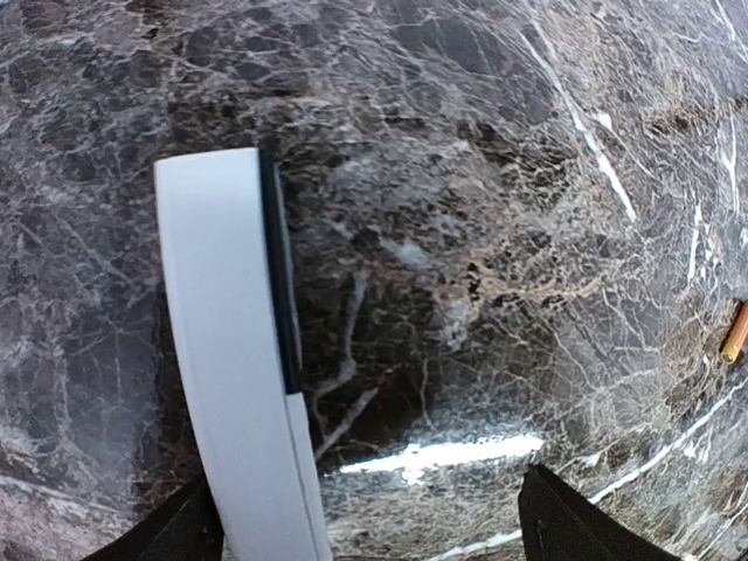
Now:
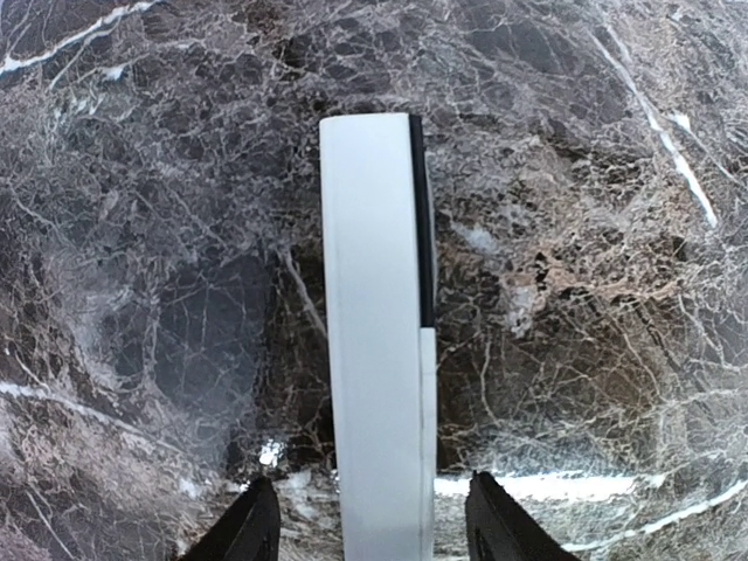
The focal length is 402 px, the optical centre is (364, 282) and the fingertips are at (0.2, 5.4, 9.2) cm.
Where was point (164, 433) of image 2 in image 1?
[94, 494]
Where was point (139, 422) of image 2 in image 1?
[66, 486]
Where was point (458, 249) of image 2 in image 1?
[389, 267]
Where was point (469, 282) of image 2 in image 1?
[402, 300]
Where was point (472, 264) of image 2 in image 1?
[404, 281]
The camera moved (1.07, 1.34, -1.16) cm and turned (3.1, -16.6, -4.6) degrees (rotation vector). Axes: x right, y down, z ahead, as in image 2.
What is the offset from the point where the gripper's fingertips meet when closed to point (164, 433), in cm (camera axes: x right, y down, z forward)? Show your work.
Same point in image 1: (94, 494)
Lens distortion: too large to triangulate
Estimated depth ≈ 12.5 cm
Right of the camera ≈ -7.2 cm
Down from the camera ≈ 5.4 cm
From the fingertips = (right, down, depth) - fingertips = (-7.2, 5.4, 12.5) - (0.2, 5.4, 9.2) = (-7.4, 0.0, 3.3) cm
Between the fingers? no
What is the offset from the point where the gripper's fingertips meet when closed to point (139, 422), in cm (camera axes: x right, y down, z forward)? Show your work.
Same point in image 1: (66, 486)
Lens distortion: too large to triangulate
Estimated depth ≈ 12.5 cm
Right of the camera ≈ -8.2 cm
Down from the camera ≈ 5.1 cm
From the fingertips = (right, down, depth) - fingertips = (-8.2, 5.1, 12.5) - (0.2, 5.4, 9.2) = (-8.4, -0.3, 3.3) cm
Between the fingers? no
